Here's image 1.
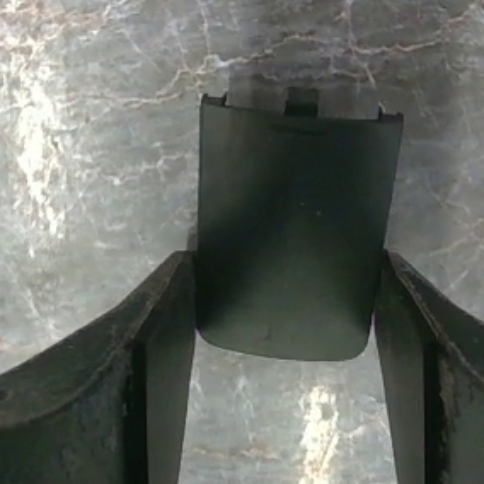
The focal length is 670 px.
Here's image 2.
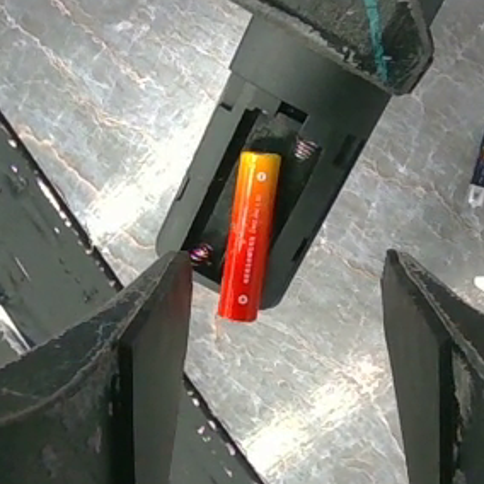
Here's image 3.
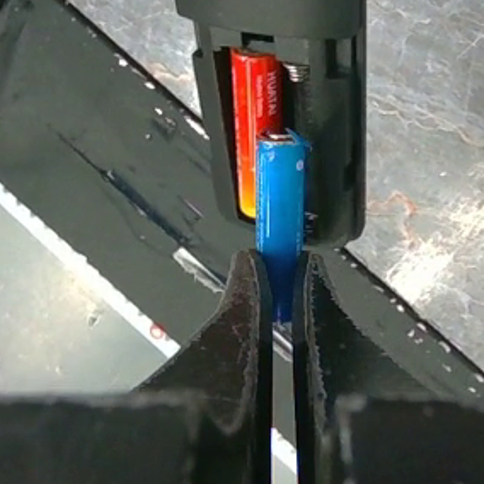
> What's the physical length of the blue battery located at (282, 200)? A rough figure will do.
4 cm
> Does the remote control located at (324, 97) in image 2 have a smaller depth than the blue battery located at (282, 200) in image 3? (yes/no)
No
